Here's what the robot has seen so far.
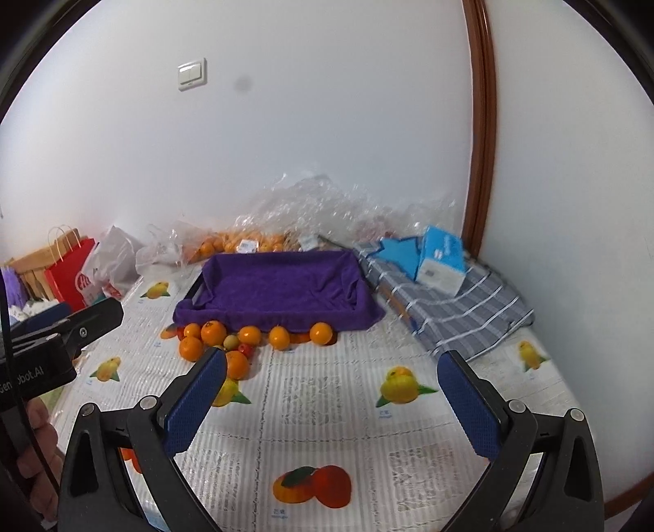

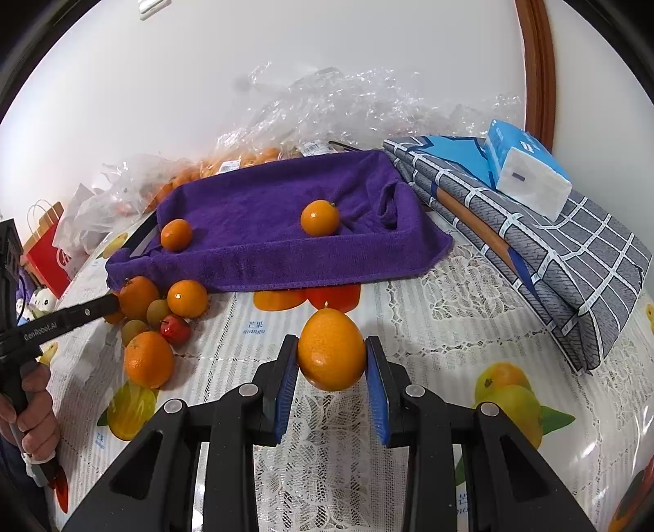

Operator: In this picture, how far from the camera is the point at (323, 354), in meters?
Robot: 0.096 m
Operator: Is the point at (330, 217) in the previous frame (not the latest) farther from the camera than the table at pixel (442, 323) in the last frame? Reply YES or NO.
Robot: YES
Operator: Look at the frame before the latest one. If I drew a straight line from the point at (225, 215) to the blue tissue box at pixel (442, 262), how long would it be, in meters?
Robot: 0.582 m
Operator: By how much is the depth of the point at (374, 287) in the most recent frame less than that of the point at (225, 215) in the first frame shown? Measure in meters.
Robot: 0.485 m
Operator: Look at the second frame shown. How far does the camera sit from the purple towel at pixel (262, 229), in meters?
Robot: 0.253 m
